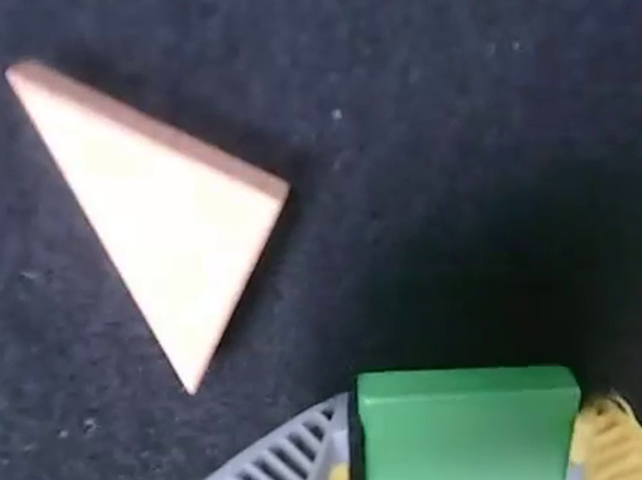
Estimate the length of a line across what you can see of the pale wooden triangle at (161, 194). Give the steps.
True size ~ 2.0 cm
Endpoints: (96, 232), (230, 156)
Apparent size = sqrt((230 - 96)**2 + (232 - 156)**2) = 154 px
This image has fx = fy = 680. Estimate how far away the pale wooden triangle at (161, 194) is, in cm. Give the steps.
Distance = focal length * true size / apparent size = 680 * 2.0 / 154 = 8.8 cm
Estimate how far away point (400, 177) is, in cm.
9.3
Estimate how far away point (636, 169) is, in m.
0.092
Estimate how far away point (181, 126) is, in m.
0.089
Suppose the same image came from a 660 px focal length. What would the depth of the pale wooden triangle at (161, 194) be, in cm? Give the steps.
Distance = focal length * true size / apparent size = 660 * 2.0 / 154 = 8.6 cm
